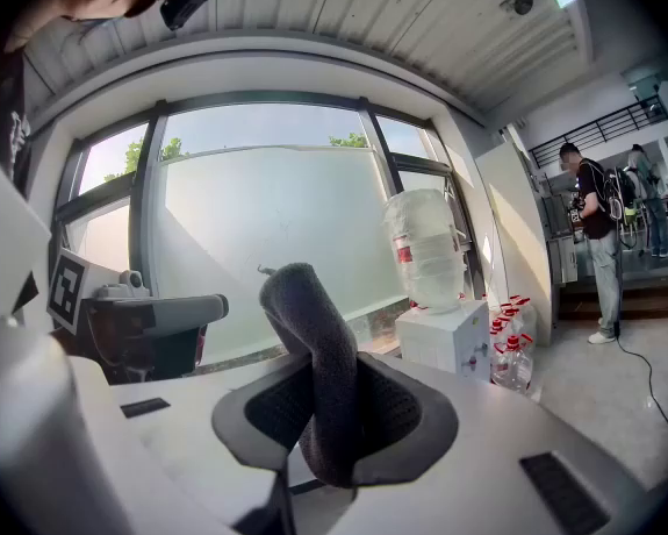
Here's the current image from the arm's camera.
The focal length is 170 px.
> What is the distance between the camera and the cloth located at column 314, row 337 in m? Just the number.
0.090
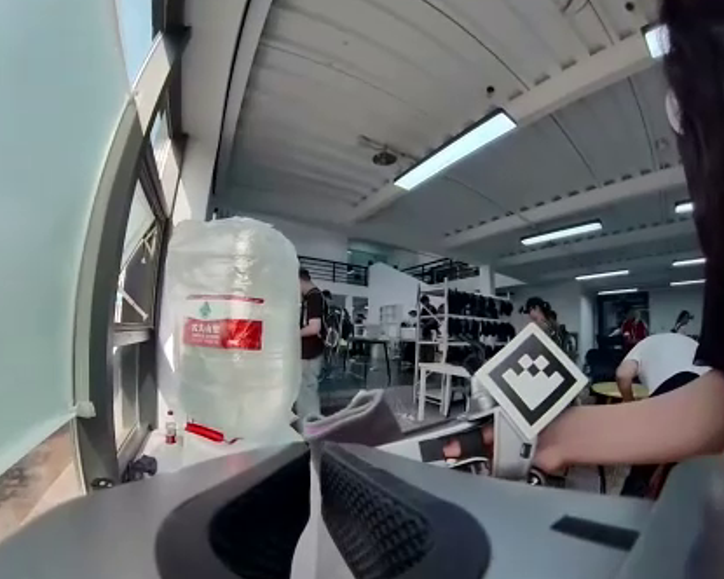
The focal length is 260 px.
> What is the distance between the camera and the bottle located at column 227, row 332 in m? Just the number.
0.428
